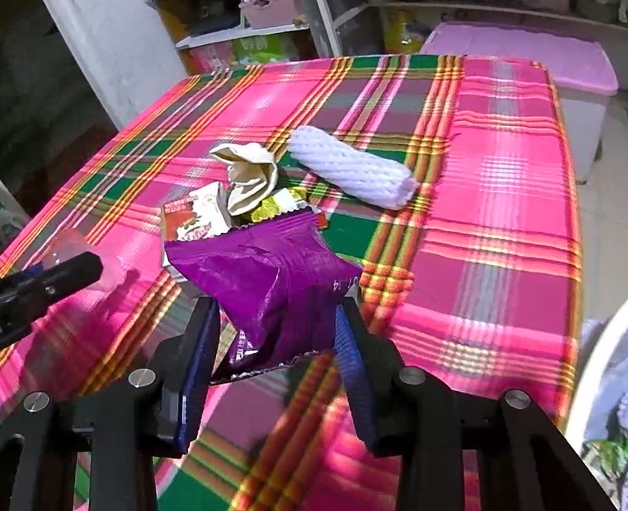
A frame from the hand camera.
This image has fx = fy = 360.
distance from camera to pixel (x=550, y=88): 28.6 centimetres
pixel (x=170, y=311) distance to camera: 23.5 centimetres
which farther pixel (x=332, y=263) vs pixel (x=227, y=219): pixel (x=227, y=219)
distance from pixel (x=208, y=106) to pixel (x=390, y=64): 25.1 centimetres
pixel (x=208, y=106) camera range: 45.0 centimetres
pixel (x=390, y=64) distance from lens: 38.6 centimetres
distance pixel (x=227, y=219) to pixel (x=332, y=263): 13.5 centimetres
